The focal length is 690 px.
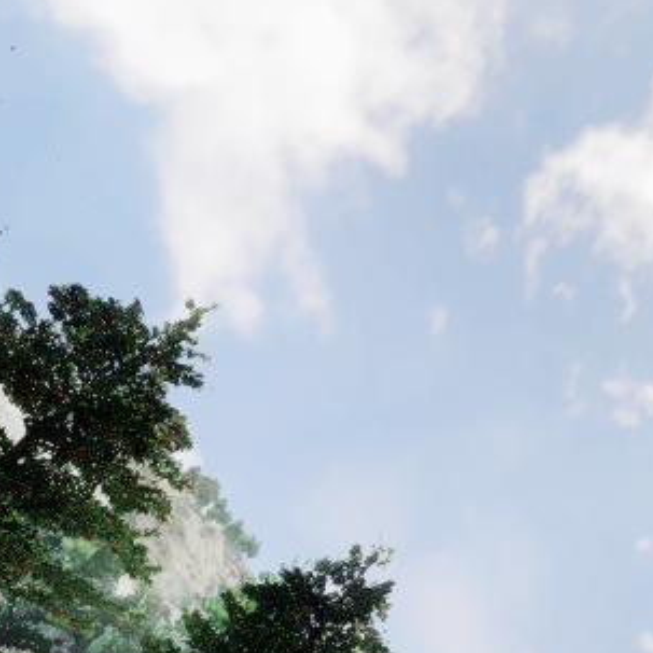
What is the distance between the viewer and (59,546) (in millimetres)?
31687

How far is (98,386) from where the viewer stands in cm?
1345

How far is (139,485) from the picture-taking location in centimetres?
1368

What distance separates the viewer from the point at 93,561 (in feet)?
110

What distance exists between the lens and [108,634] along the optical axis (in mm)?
39040

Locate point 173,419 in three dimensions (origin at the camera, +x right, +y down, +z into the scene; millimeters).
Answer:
(-2728, 1859, 13094)

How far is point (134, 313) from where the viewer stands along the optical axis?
1335 cm

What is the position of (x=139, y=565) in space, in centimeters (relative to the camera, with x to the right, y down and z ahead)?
(-333, 441, 1236)

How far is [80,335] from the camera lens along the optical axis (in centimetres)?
1220

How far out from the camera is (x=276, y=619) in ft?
59.5

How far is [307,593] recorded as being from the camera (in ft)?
63.6

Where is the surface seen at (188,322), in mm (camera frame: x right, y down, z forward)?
(-2738, 132, 15172)
